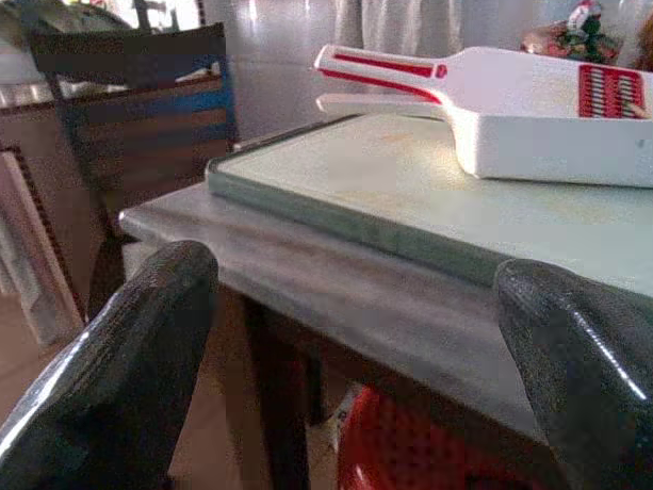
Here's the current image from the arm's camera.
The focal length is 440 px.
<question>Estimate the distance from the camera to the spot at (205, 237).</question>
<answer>Around 11.9 inches</answer>
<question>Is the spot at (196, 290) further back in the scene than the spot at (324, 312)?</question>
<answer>No</answer>
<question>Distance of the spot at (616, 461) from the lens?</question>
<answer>Around 2.4 inches</answer>
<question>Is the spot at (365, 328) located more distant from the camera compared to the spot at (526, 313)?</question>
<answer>Yes</answer>
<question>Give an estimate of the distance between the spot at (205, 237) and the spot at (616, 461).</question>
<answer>Around 10.8 inches</answer>
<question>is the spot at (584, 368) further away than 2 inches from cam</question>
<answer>Yes</answer>
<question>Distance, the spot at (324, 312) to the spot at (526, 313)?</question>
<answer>Around 5.9 inches</answer>
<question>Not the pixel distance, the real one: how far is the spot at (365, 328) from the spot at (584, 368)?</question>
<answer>Around 5.9 inches</answer>
